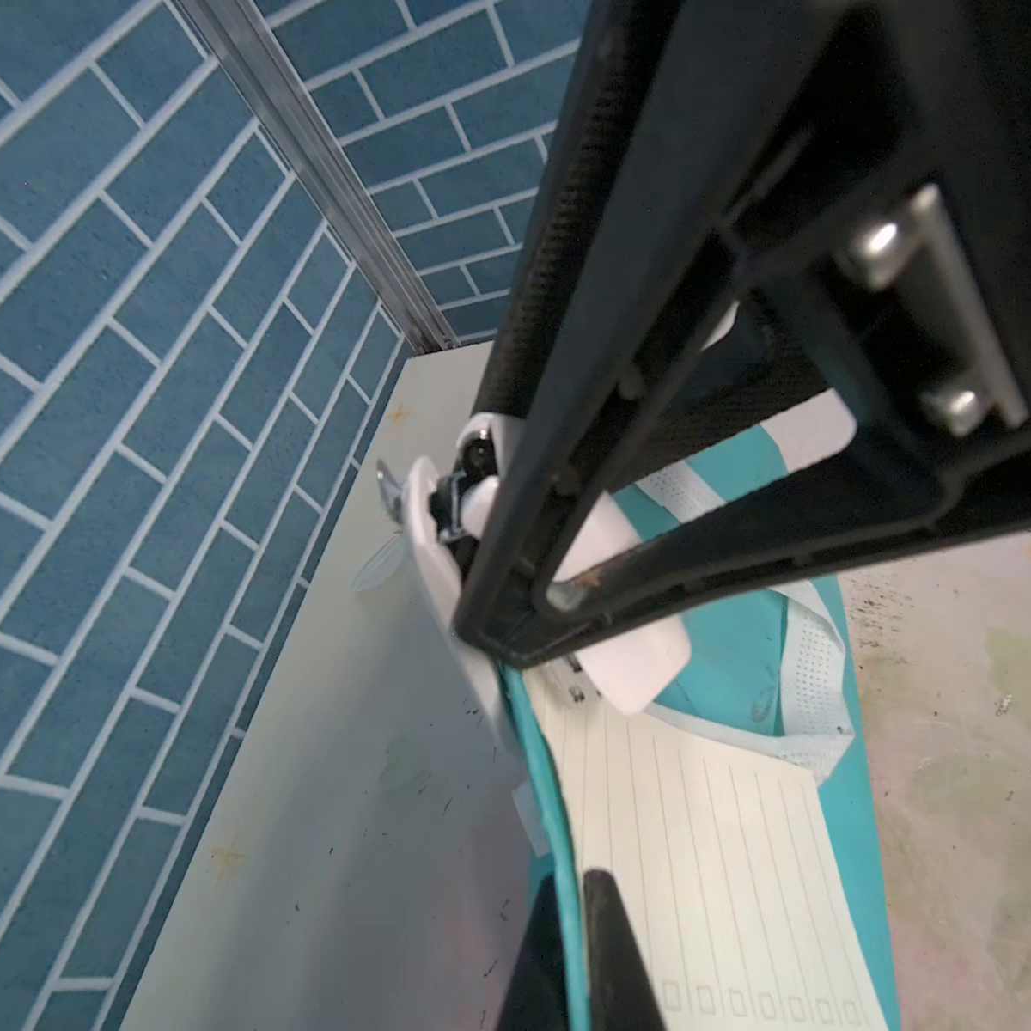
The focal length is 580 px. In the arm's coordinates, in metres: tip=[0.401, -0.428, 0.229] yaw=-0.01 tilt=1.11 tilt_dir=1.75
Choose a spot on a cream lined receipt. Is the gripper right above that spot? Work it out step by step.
Cream lined receipt: pixel (726, 849)
Where the gripper would land: (749, 942)
Offset right in the image ≈ 0.018 m, after correcting for the viewing angle (in raw pixels, the point is left of the landing spot)
Offset up in the image ≈ 0.010 m
Image right, in the arm's axes = (cos(yaw), sin(yaw)) = (cos(-0.01), sin(-0.01)) = (1.000, -0.010)
Image up, in the arm's axes = (-sin(yaw), cos(yaw)) = (0.010, 1.000)
Move = offset right × image right + offset up × image up = 0.018 × (1.000, -0.010) + 0.010 × (0.010, 1.000) = (0.018, 0.010) m
New position = tip + move = (0.401, -0.428) + (0.018, 0.010) = (0.419, -0.418) m
Length of the move = √(0.018² + 0.010²) = 0.021 m
Lined up (within 0.02 m)? 0.021 ≥ 0.02, so no
